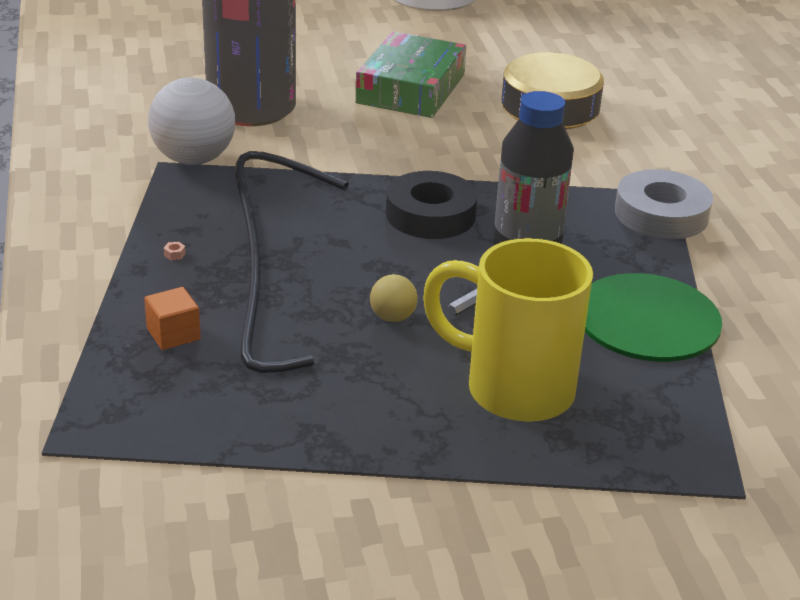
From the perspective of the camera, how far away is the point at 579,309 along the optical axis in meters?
0.793

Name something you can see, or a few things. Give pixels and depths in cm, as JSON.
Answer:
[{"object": "coaster", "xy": [651, 317], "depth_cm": 91.4}, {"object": "nut", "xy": [174, 251], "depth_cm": 95.2}]

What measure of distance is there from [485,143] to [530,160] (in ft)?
0.644

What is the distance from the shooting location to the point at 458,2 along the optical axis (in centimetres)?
134.1

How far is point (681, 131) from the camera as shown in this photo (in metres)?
1.153

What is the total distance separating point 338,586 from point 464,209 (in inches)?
14.19

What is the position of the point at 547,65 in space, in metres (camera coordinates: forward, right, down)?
(1.167, 0.126, -0.200)

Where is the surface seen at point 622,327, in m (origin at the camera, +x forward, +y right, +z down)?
(0.904, 0.147, 0.018)

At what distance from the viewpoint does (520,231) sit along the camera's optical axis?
3.151ft

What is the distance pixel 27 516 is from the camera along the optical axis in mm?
746

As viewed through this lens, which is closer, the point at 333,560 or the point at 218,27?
the point at 333,560

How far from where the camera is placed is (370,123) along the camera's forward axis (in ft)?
3.747

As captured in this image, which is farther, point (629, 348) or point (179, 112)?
point (179, 112)

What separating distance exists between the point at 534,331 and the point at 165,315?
23.4 cm

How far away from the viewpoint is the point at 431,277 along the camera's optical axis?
0.836m

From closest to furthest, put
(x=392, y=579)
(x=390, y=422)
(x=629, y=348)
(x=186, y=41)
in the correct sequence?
1. (x=392, y=579)
2. (x=390, y=422)
3. (x=629, y=348)
4. (x=186, y=41)

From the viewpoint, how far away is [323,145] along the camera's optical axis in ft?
3.633

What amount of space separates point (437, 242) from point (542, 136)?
116 mm
